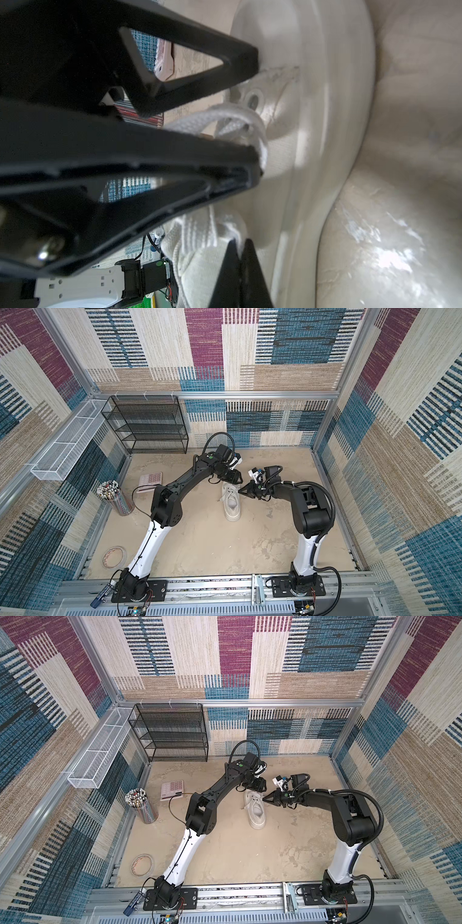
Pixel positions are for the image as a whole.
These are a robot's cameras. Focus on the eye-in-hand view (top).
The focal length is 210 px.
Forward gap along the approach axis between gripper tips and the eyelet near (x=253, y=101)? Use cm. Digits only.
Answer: 3.4
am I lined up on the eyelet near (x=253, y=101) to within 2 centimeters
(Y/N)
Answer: N
